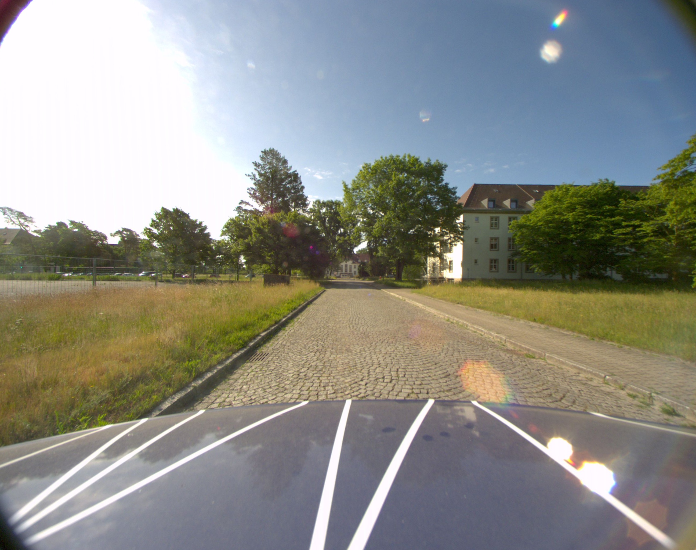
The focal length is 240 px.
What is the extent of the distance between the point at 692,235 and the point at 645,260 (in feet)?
25.1

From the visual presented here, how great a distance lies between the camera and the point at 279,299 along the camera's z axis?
37.7 ft

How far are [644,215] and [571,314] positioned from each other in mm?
32087

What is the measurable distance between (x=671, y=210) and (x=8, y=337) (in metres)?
21.6

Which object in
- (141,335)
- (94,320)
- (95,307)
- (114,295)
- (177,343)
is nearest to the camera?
(177,343)

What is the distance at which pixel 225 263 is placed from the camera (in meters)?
37.8

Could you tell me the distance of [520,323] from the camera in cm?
804

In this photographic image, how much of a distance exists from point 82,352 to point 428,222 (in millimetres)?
33790

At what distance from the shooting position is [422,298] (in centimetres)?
1696

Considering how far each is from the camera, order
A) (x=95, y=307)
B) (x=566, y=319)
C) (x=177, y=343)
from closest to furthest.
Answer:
(x=177, y=343) → (x=95, y=307) → (x=566, y=319)

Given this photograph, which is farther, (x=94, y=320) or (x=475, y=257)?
(x=475, y=257)

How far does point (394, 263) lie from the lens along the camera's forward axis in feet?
117

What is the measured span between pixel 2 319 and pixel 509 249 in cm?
4820

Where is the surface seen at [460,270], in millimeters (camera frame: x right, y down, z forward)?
(18378, -1159, 40362)

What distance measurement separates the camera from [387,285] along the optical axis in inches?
1316

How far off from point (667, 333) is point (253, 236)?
3466 centimetres

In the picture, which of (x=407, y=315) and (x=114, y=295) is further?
(x=407, y=315)

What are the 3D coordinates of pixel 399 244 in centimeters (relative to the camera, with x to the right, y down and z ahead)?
(659, -443, 3235)

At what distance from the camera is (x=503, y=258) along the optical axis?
3964cm

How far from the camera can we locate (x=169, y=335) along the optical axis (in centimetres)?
430

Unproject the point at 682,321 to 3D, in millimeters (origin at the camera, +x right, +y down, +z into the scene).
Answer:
(8888, 1168, 6528)

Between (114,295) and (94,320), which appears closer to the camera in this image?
(94,320)

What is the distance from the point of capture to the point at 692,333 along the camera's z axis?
5.05 meters
